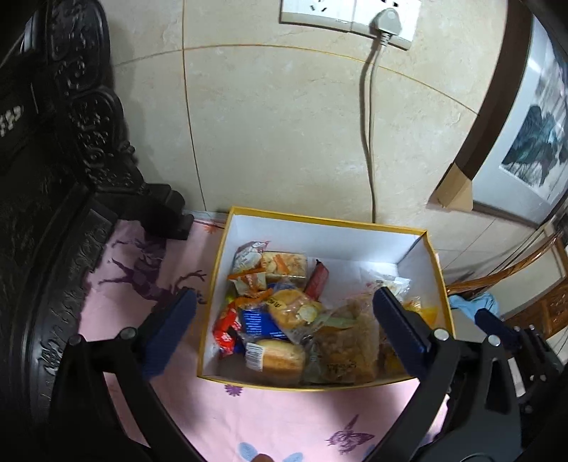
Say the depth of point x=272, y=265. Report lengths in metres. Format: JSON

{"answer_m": 0.352}

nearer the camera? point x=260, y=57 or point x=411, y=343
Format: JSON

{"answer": "point x=411, y=343"}

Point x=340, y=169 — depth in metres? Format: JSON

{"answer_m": 0.357}

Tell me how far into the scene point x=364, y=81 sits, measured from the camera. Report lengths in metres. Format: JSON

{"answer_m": 0.234}

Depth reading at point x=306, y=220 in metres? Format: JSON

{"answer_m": 0.310}

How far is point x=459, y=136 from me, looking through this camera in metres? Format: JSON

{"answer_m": 0.267}

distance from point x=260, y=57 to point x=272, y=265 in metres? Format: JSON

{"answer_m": 0.311}

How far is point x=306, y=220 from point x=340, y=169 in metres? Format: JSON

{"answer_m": 0.121}

